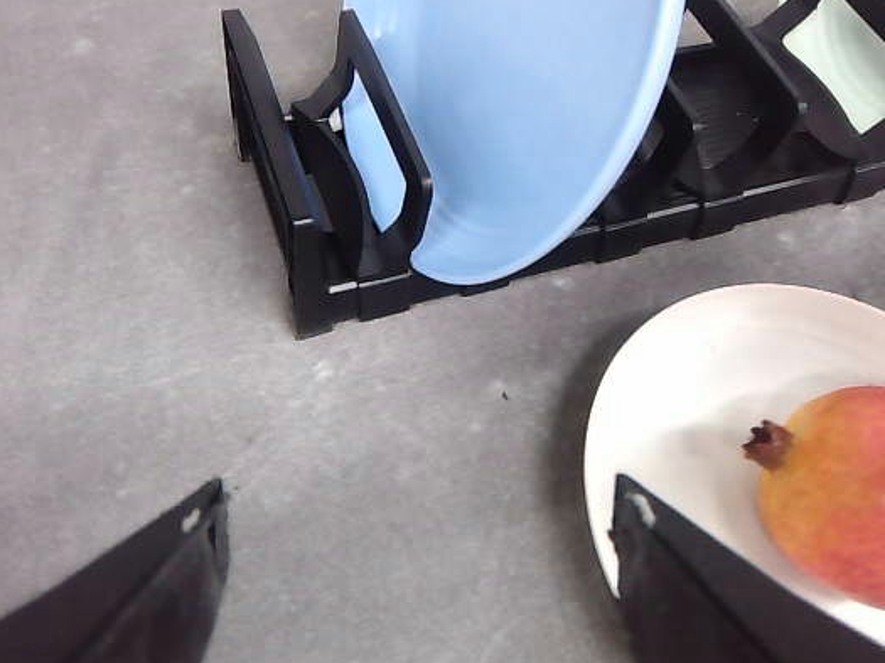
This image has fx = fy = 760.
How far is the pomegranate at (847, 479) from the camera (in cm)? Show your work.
True size: about 7.0 cm
Edges: (847, 388), (847, 594)
Size in pixels = 594 - 388 = 206 px
Depth = focal length * true size / size in pixels = 760 * 7.0 / 206 = 25.8 cm
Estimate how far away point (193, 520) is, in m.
0.108
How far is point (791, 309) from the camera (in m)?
0.349
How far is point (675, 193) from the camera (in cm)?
38.2
